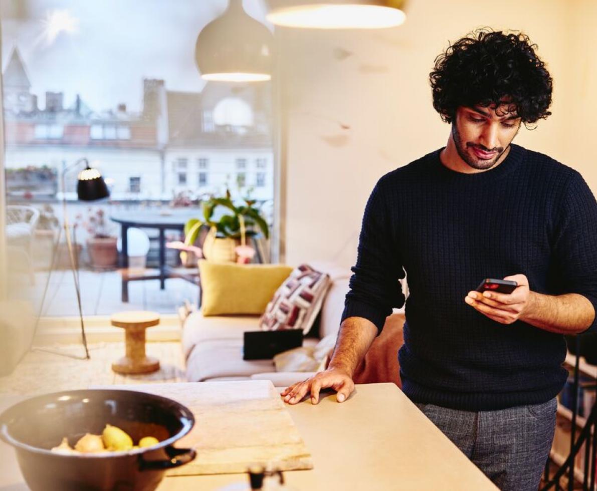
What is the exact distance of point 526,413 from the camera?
1397 millimetres

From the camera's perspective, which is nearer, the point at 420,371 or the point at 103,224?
the point at 420,371

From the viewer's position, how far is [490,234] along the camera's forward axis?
4.57ft

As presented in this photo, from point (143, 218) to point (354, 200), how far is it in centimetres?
132

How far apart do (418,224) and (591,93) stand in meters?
2.92

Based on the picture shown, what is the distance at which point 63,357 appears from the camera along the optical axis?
4043 millimetres

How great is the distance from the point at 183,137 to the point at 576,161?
2.32 metres

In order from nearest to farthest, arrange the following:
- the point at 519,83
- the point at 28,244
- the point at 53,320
the point at 519,83, the point at 28,244, the point at 53,320

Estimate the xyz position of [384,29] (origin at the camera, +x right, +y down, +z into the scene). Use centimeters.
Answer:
(50, -124, 427)

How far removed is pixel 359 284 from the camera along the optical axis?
1520 millimetres

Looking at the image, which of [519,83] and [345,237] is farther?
[345,237]

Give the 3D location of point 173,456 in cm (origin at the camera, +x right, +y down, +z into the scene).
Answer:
(-12, 20, 71)

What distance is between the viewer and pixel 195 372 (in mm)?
3143

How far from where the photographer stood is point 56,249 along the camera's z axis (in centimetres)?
451

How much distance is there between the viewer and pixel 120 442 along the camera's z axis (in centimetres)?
74

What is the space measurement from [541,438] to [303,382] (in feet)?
1.68

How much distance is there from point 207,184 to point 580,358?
2504 mm

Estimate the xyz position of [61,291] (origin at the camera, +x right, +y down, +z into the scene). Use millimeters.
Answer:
(-1432, 281, 4480)

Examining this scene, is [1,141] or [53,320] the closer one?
[53,320]

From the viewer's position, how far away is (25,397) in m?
1.08

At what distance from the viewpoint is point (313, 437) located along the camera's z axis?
1.07 meters

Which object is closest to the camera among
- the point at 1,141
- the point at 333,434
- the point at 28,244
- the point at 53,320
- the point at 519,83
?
the point at 333,434

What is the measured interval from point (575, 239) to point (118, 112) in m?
3.63
